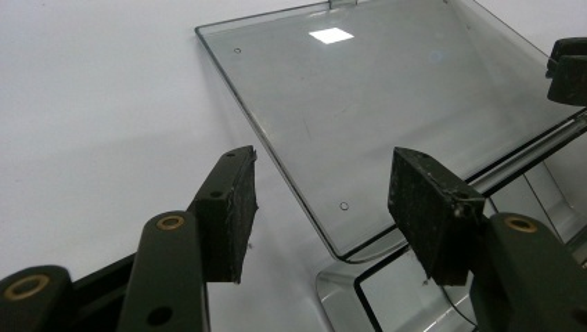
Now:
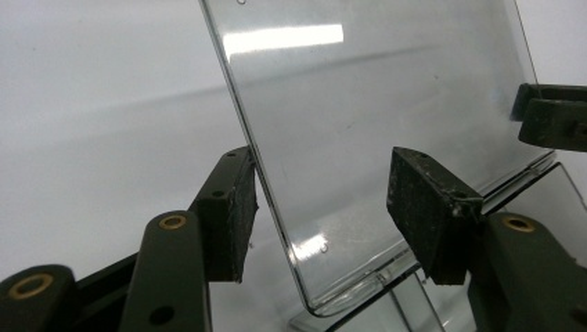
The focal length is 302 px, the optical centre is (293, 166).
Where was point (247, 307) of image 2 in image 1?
[273, 263]
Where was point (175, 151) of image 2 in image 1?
[192, 107]
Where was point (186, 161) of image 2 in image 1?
[204, 116]
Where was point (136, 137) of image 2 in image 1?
[152, 93]
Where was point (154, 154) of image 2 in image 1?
[171, 110]
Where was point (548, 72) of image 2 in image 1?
out of view
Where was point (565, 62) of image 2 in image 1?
out of view
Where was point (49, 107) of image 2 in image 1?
[62, 63]
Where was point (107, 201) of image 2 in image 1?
[127, 157]
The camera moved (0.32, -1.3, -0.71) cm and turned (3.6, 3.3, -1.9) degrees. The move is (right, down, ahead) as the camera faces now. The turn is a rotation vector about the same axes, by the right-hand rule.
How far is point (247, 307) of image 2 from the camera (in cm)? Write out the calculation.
Same point in image 1: (273, 263)
Lens distortion: small
Corrected for the turn = (273, 263) rotated by (-3.6, -3.3, 1.9) degrees = (251, 284)
Disparity in y = 284 − 307 = -23 px
Pixels from centre = 284 − 166 = 118 px
Depth = (focal length × move down − pixels from centre × move ahead) / disparity = (302 × (-1.3) − 118 × (-0.71)) / (-23) = (-392.6 − (-83.78)) / (-23) = -308.82 / (-23) = 13.4 cm
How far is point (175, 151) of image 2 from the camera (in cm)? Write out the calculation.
Same point in image 1: (192, 107)
Lens distortion: small
Corrected for the turn = (192, 107) rotated by (-3.6, -3.3, 1.9) degrees = (175, 122)
Disparity in y = 122 − 151 = -29 px
Pixels from centre = 122 − 166 = -44 px
Depth = (focal length × move down − pixels from centre × move ahead) / disparity = (302 × (-1.3) − (-44) × (-0.71)) / (-29) = (-392.6 − 31.24) / (-29) = -423.84 / (-29) = 14.6 cm
